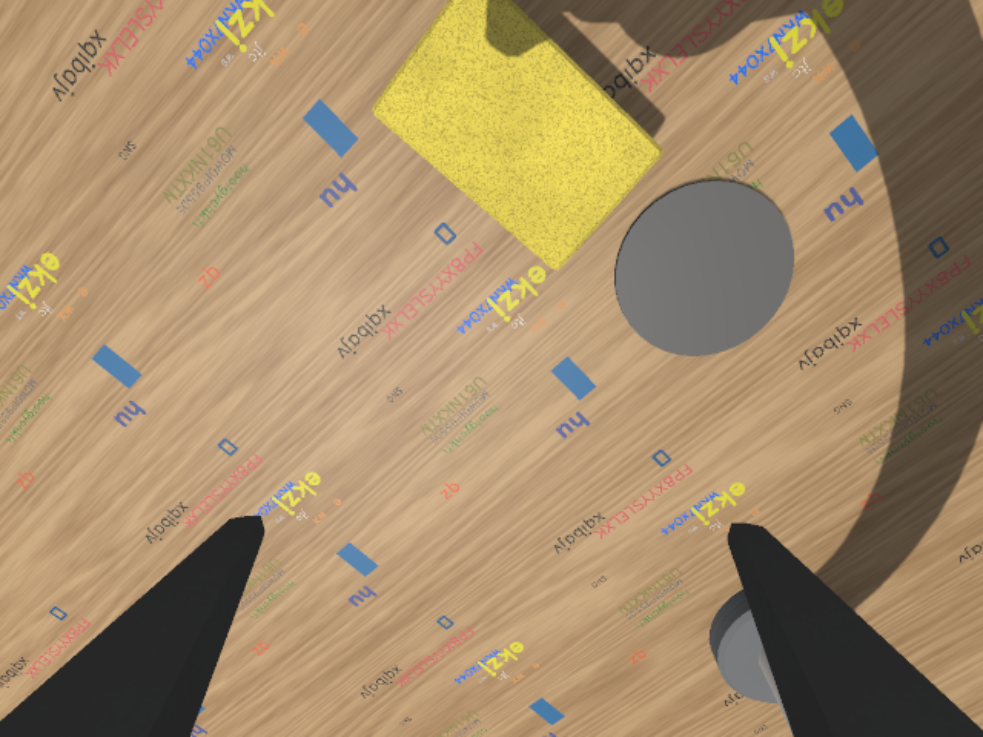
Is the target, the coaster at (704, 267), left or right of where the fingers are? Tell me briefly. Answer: right
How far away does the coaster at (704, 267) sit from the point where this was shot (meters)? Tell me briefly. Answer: It's 0.325 m away.
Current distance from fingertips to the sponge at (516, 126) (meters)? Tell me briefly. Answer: The gap is 0.216 m.
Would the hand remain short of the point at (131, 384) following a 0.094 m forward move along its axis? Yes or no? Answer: yes
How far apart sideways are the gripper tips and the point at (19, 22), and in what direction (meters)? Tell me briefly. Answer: For the point at (19, 22): 0.222 m left.
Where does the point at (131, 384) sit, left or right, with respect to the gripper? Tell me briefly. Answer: left
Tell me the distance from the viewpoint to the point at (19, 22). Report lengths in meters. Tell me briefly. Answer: 0.288 m from the camera.
